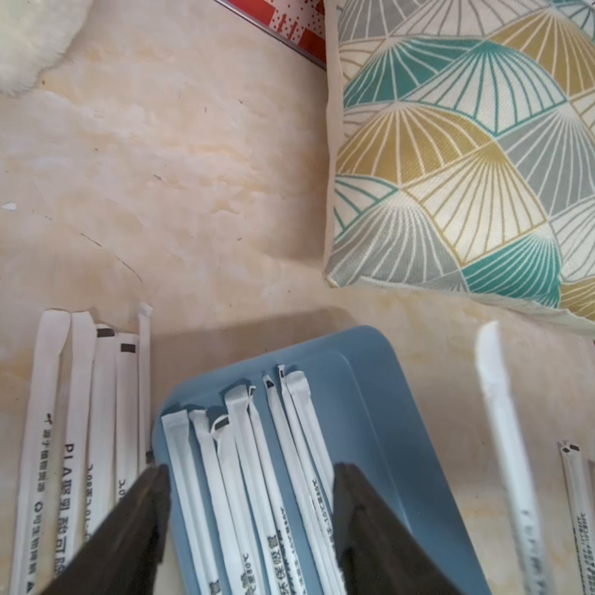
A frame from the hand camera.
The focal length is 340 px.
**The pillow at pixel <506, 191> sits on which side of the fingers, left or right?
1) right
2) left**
1) right

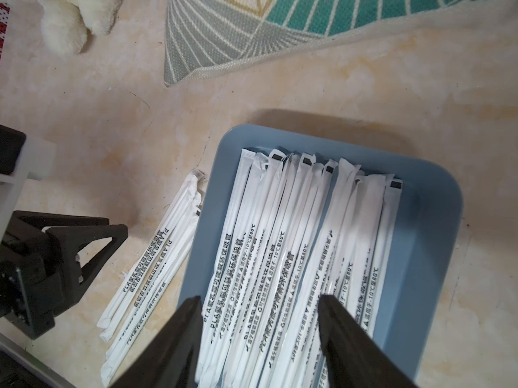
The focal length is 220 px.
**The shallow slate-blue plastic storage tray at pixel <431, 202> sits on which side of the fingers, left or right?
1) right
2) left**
1) right

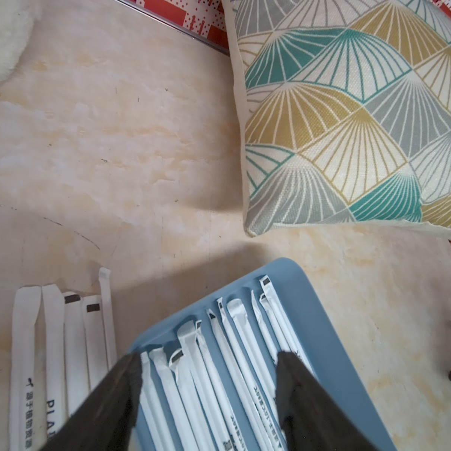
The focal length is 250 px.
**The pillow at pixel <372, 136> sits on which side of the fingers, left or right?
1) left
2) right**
2) right

